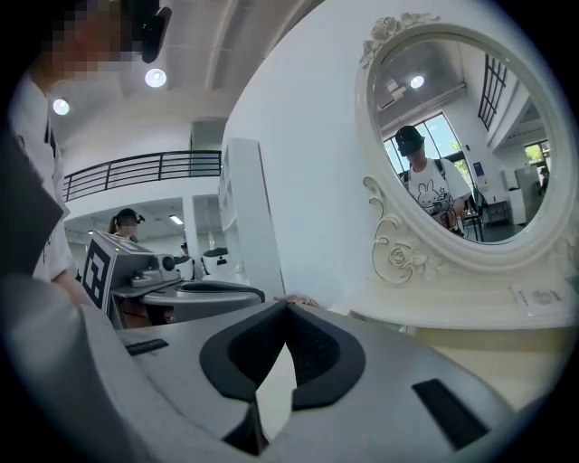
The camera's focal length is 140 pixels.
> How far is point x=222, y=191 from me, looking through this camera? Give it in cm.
148.5 cm
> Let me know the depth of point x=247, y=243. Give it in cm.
89.4 cm
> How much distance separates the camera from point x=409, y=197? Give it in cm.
25.2 cm
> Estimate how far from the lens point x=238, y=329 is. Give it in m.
0.062 m
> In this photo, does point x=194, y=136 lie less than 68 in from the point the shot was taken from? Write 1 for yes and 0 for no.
0
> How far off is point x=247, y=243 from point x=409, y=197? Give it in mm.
869 mm
